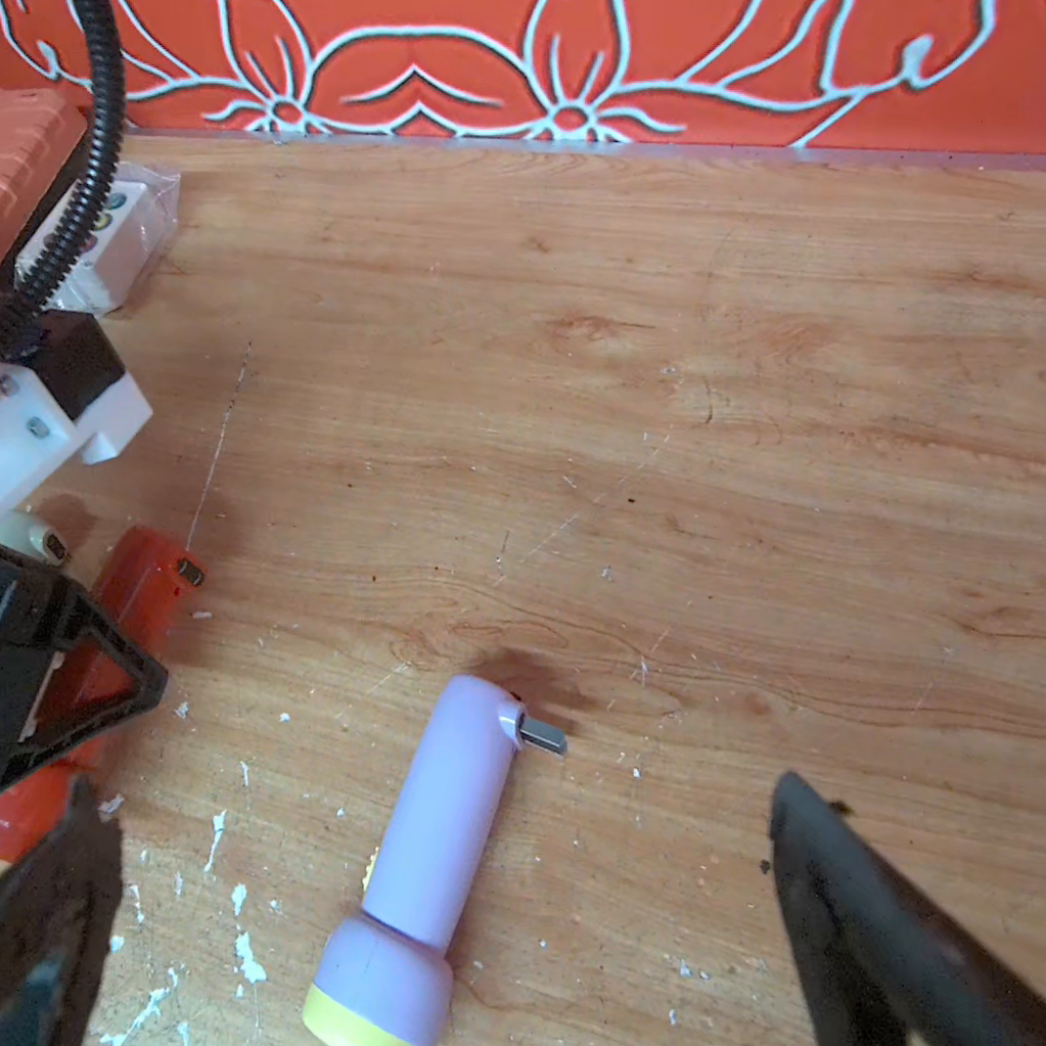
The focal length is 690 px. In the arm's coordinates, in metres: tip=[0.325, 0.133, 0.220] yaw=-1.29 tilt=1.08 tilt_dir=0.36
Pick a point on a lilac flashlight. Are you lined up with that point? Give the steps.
Lilac flashlight: at (377, 997)
Where the gripper would land if lowered vertically: (521, 922)
Gap right in the image: about -0.046 m
Gap up in the image: about -0.021 m
Image right, in the arm's axes = (cos(yaw), sin(yaw)) = (cos(-1.29), sin(-1.29)) = (0.277, -0.961)
Image up, in the arm's axes = (-sin(yaw), cos(yaw)) = (0.961, 0.277)
Move = gap right * image right + gap up * image up = -0.046 * (0.277, -0.961) + (-0.021) * (0.961, 0.277) = (-0.033, 0.038) m
New position = tip + move = (0.325, 0.133) + (-0.033, 0.038) = (0.292, 0.171) m
Distance to move = sqrt((-0.033)^2 + 0.038^2) = 0.050 m
Lined up (within 0.02 m)? 0.050 >= 0.02, so no
